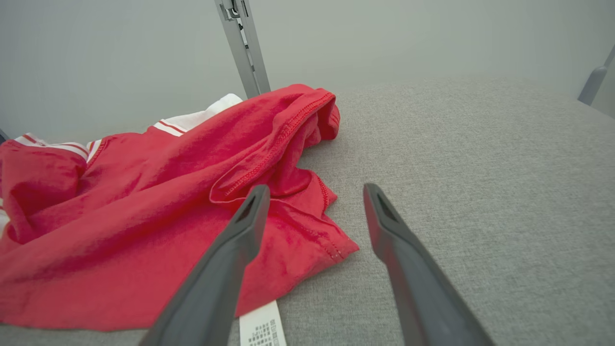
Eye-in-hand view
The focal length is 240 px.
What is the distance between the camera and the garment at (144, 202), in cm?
approx. 18.1 centimetres
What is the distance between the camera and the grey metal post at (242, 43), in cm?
approx. 62.5 centimetres
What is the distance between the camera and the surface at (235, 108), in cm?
approx. 21.9 centimetres
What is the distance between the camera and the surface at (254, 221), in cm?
approx. 8.6 centimetres
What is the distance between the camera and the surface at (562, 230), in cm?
approx. 15.2 centimetres
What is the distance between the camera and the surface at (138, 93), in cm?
approx. 71.7 centimetres
